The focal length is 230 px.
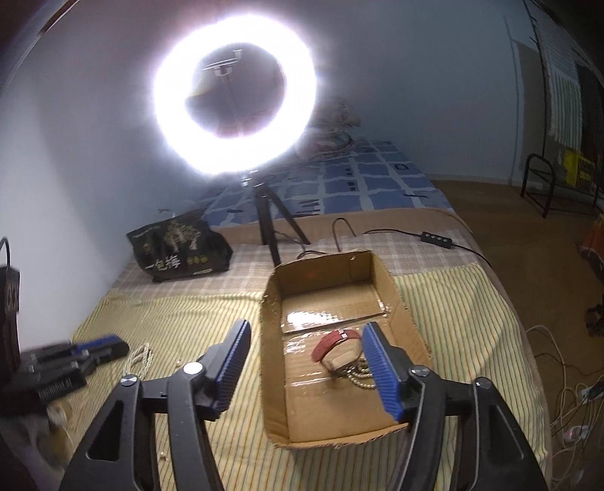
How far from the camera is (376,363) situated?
96 mm

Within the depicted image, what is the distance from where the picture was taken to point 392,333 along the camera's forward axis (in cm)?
29.8

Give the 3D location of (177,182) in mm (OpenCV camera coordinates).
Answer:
(-547, -347, 861)

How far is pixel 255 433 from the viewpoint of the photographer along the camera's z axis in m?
0.22

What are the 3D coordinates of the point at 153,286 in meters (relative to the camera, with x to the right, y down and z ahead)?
(-0.377, 0.059, 0.495)

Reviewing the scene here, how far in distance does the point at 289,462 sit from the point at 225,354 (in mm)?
214

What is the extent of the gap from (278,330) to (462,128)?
1.81m

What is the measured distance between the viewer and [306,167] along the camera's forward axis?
1015 millimetres

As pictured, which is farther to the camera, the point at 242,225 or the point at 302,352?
the point at 242,225

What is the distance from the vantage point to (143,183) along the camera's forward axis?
0.67 m

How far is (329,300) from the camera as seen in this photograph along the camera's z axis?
0.36 meters

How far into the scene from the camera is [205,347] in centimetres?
33.6

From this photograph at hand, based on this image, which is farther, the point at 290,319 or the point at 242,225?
the point at 242,225

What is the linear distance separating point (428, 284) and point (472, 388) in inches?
12.53

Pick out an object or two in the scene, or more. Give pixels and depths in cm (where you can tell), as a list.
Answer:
- tripod (270, 227): 42.8 cm
- black printed bag (179, 253): 46.1 cm
- red bracelet (332, 343)
- white bead necklace (140, 359)
- cardboard box (396, 300): 28.3 cm

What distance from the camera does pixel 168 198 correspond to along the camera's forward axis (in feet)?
2.65

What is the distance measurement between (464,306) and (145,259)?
65.8 centimetres

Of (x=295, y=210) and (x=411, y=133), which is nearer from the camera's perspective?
(x=295, y=210)
